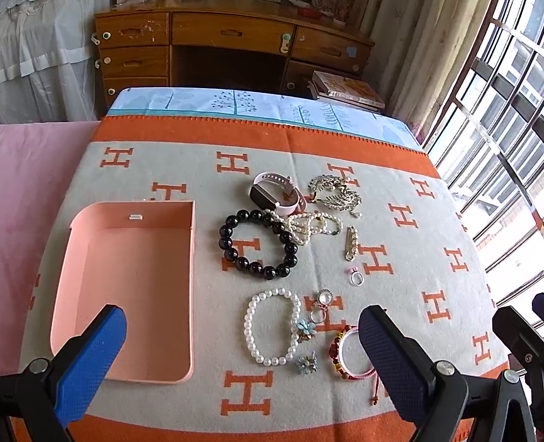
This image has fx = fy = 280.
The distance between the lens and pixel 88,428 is 15.7 cm.
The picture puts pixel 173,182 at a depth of 34.6 cm.
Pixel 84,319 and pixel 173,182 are 20.6 cm apart.
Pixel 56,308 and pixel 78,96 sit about 123.0 cm from each other.
